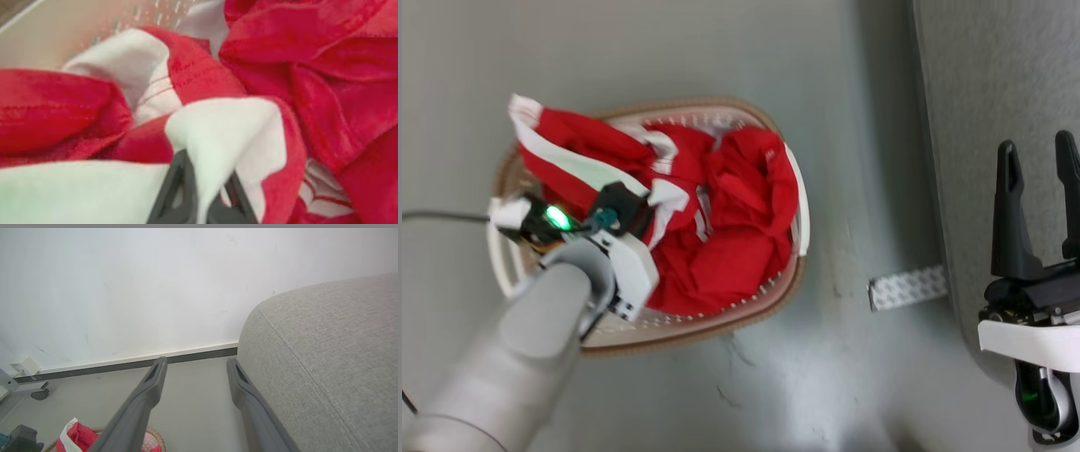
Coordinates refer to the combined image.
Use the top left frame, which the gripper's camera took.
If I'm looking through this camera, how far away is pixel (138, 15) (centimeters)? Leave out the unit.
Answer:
19.4
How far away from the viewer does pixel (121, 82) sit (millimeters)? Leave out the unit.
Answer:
153
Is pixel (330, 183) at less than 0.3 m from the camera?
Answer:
yes
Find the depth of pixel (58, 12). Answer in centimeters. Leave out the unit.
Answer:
15.3
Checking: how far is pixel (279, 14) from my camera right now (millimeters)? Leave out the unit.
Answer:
151
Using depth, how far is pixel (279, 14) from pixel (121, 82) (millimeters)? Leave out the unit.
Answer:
71
